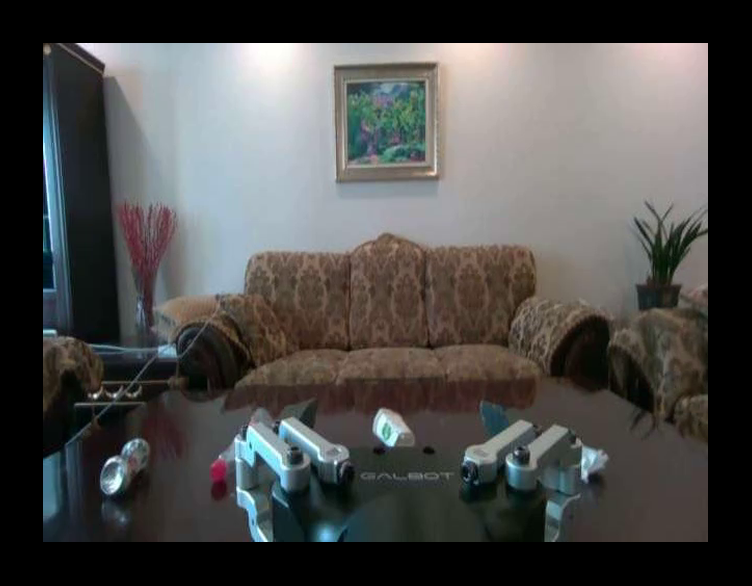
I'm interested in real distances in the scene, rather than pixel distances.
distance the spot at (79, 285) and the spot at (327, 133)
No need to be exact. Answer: roughly 2.0 meters
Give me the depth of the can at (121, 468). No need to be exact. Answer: I'd estimate 0.7 meters.
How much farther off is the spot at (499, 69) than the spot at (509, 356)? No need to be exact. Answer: Roughly 0.7 meters.
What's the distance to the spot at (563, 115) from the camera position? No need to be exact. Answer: Roughly 2.6 meters from the viewpoint.
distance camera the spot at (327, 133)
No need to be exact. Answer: Looks like 2.7 meters.
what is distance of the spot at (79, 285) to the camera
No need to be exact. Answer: It's 2.4 meters away.
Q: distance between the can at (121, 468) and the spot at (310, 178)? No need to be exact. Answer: My estimate is 2.2 meters.
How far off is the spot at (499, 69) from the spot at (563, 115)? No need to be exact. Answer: approx 0.6 meters
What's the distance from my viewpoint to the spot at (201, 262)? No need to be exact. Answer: That's 2.7 meters.
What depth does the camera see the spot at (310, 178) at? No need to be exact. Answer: 2.7 meters from the camera.
